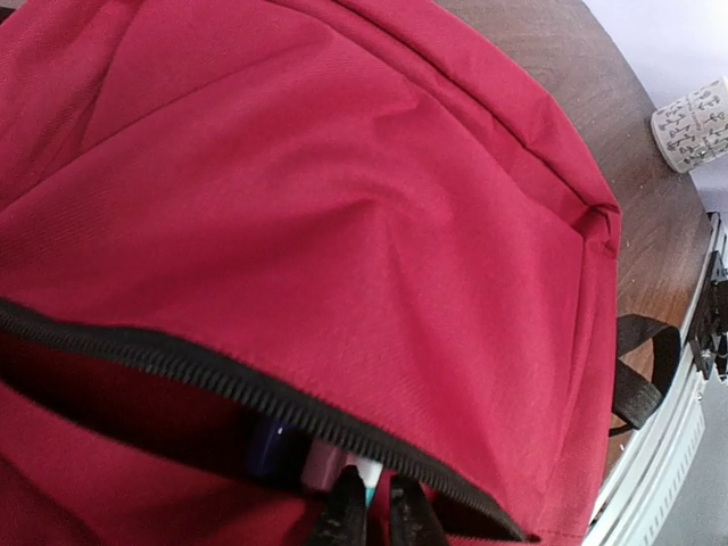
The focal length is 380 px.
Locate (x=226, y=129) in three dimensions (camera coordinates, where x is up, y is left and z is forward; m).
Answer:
(0.046, 0.044, 0.103)

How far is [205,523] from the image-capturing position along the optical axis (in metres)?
0.076

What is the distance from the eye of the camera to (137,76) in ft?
0.326

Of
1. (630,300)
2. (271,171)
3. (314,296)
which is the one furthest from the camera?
(630,300)

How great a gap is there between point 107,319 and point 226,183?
0.051m

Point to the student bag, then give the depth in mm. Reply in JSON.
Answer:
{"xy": [342, 228], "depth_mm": 110}

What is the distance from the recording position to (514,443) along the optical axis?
12.4 cm

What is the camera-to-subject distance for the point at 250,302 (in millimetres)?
79

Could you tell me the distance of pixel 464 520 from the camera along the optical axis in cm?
10.0

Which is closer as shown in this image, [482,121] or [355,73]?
[355,73]

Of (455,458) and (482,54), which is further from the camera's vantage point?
(482,54)

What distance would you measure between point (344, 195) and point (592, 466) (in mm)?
176

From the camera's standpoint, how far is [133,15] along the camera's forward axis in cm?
10.7

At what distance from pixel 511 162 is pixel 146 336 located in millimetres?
173

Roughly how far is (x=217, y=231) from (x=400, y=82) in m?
0.091

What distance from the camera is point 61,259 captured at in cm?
7.8

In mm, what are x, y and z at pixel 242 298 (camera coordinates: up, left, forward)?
(-3, 28, 79)

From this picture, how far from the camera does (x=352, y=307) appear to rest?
0.092m
